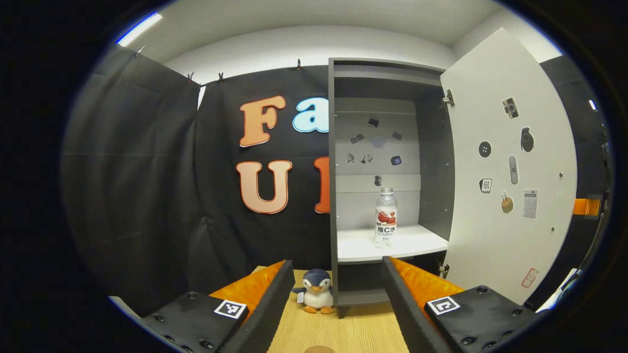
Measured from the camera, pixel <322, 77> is 990 mm away.
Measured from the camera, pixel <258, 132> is 987 mm away.
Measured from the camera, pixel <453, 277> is 338 mm away.
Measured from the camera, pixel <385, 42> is 1033 mm away.
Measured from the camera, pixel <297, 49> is 1066 mm away.
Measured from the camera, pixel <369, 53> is 1026 mm away.
